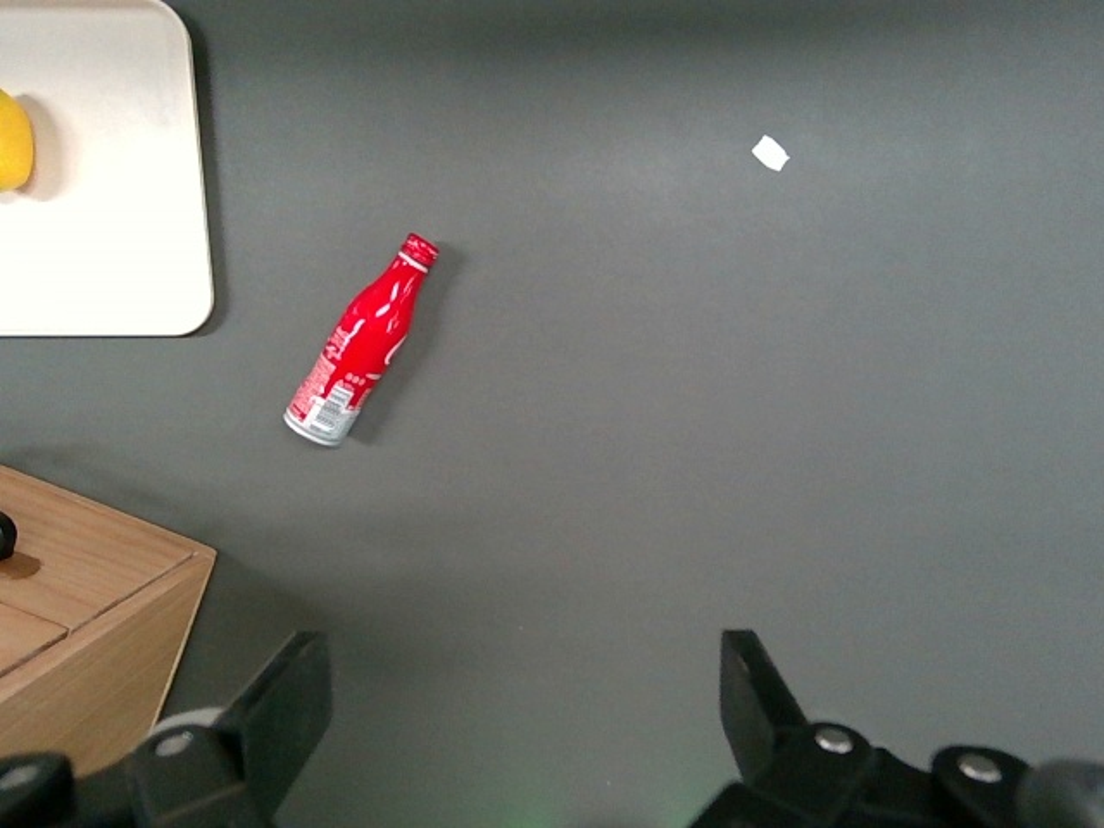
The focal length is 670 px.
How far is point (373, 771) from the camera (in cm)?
63.0
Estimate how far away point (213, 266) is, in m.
0.57
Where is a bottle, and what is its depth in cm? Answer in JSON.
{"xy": [363, 345], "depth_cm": 52.6}
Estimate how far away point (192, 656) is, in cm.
61.2
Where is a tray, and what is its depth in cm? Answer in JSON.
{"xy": [106, 250], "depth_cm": 55.9}
